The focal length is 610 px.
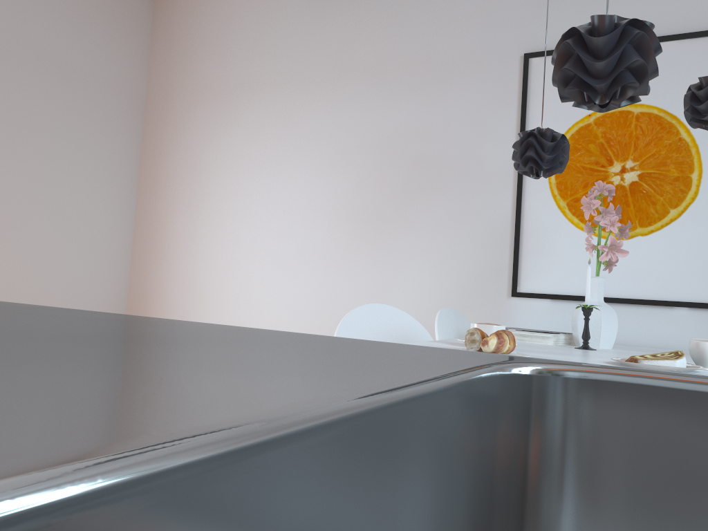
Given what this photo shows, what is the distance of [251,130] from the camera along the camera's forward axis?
11.0 feet

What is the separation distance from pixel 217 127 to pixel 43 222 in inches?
41.4

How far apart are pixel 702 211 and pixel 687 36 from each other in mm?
683

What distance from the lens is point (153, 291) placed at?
141 inches

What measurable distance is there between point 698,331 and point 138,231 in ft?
9.61

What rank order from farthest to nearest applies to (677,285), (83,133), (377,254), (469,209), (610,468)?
(83,133)
(377,254)
(469,209)
(677,285)
(610,468)

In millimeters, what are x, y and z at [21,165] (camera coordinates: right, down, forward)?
(-1565, -464, 3056)

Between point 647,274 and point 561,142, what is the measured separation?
2.66ft

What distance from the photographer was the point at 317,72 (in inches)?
125

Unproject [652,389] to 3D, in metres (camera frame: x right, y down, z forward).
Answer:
(0.11, 0.04, 0.21)

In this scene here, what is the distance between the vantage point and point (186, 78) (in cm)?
360

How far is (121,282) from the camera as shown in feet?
11.9

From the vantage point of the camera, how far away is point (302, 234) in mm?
3126

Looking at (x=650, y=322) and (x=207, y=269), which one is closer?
(x=650, y=322)

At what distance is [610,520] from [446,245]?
258 cm

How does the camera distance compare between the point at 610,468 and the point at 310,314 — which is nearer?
the point at 610,468

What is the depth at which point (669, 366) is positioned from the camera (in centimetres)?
131

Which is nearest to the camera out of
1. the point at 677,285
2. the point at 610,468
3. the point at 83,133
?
the point at 610,468

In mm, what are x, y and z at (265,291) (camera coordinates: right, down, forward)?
(-365, 171, 3204)

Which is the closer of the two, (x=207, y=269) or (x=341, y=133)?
(x=341, y=133)

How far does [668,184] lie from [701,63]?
18.6 inches

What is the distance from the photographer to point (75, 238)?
11.0 feet

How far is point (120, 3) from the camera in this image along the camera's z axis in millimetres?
3564
